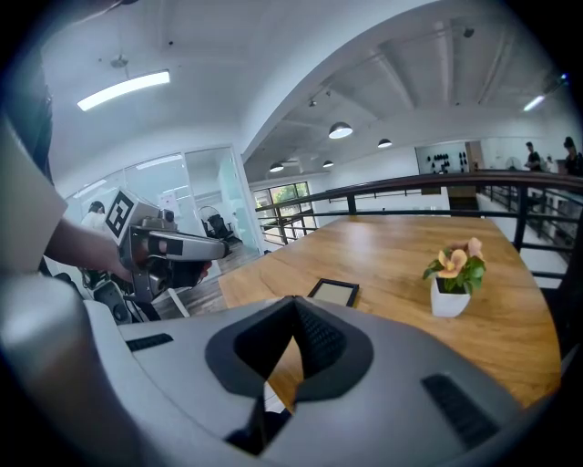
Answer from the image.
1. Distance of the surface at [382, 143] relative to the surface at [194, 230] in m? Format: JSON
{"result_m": 6.10}
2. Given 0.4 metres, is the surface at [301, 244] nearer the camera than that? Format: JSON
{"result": false}
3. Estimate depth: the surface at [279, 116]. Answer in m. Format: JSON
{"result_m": 1.51}
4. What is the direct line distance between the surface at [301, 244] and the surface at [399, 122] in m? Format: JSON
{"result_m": 5.56}
